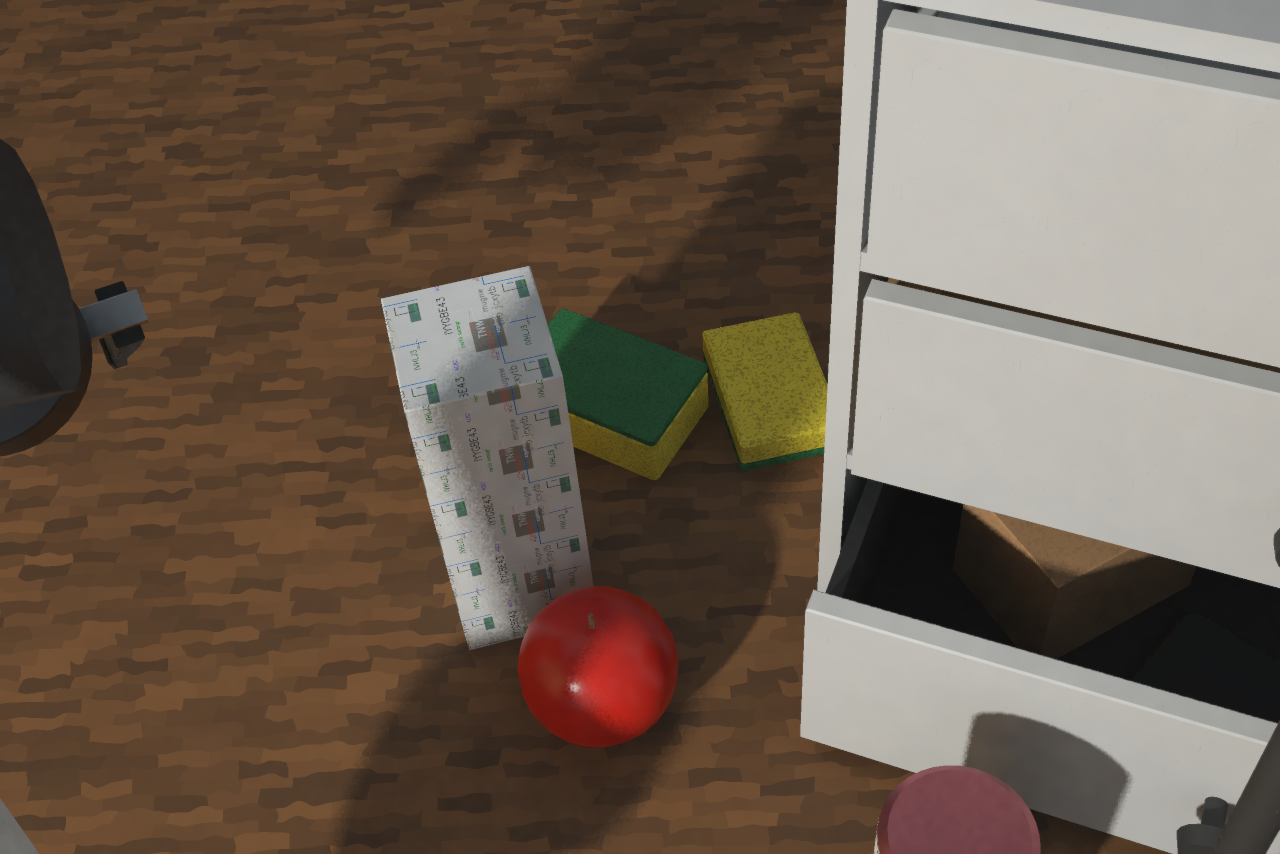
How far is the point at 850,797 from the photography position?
2.620ft

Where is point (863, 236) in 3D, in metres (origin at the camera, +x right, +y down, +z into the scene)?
(0.090, -0.077, 0.645)

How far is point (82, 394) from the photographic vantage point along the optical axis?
674mm

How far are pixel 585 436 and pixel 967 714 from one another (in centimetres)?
29.7

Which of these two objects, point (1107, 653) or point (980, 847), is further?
point (1107, 653)

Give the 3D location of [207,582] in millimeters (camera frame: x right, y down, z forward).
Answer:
(-243, 87, 903)

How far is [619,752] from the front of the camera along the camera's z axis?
2.695 feet

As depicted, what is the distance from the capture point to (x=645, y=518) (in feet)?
2.995

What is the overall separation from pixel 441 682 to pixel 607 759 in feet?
0.331

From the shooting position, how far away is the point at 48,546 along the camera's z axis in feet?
3.035

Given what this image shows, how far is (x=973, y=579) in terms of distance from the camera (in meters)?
0.843

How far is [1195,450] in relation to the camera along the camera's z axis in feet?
2.119

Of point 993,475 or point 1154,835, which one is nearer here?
point 993,475

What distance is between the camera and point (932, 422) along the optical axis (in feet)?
2.274

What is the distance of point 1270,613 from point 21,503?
70.3 cm

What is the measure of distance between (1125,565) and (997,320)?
0.675 feet

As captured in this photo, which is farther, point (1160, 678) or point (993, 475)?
point (1160, 678)
